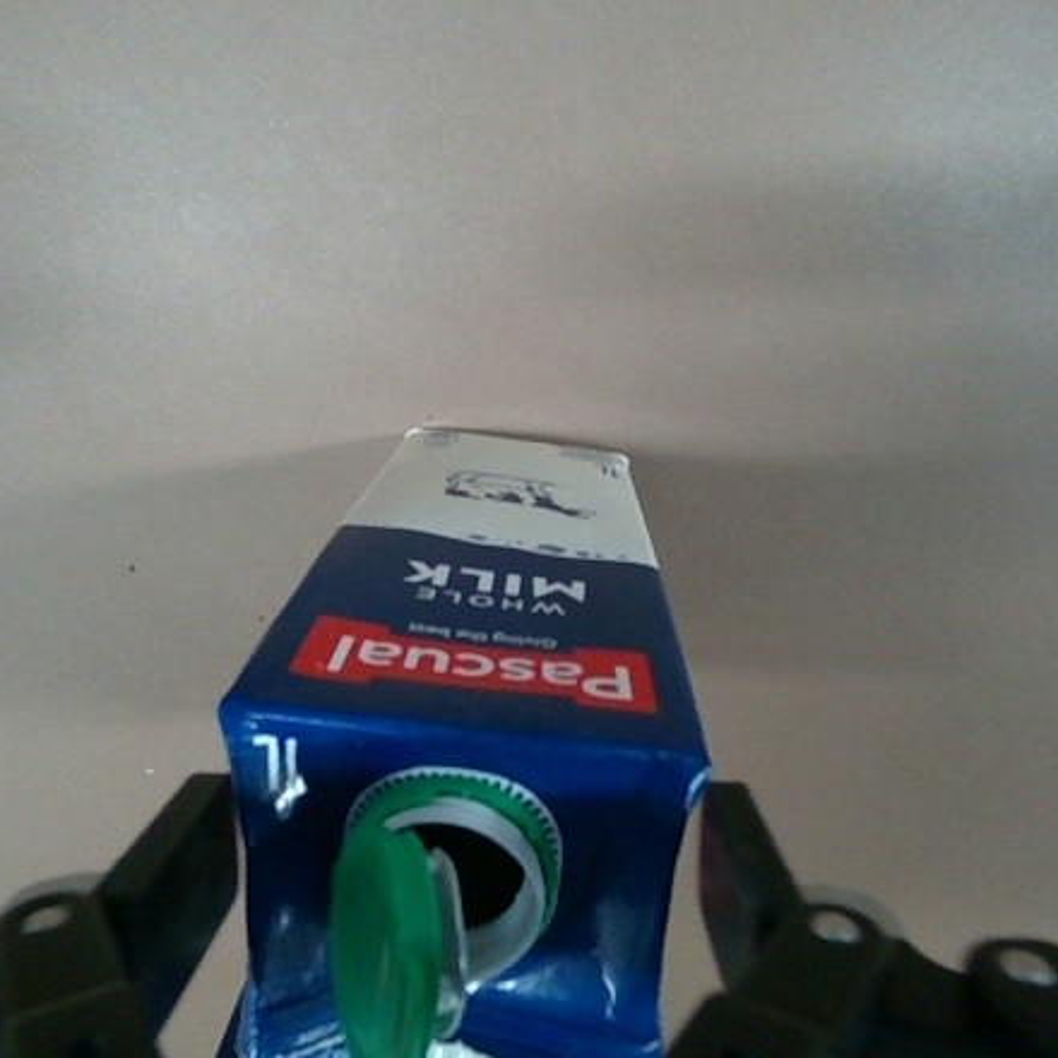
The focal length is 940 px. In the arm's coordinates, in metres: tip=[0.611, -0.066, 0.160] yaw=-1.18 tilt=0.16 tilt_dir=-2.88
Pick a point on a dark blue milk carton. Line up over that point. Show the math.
Dark blue milk carton: at (462, 732)
Going straight down, the gripper lands at: (468, 843)
Gap right in the image ≈ 0.002 m
Gap up in the image ≈ 0.035 m
Image right, in the arm's axes = (cos(yaw), sin(yaw)) = (cos(-1.18), sin(-1.18)) = (0.381, -0.925)
Image up, in the arm's axes = (-sin(yaw), cos(yaw)) = (0.925, 0.381)
Move = gap right × image right + gap up × image up = 0.002 × (0.381, -0.925) + 0.035 × (0.925, 0.381) = (0.033, 0.011) m
Goal = tip + move = (0.611, -0.066) + (0.033, 0.011) = (0.644, -0.055) m
Distance to move = √(0.033² + 0.011²) = 0.035 m
Lined up already (within 0.02 m)? 0.035 ≥ 0.02, so no
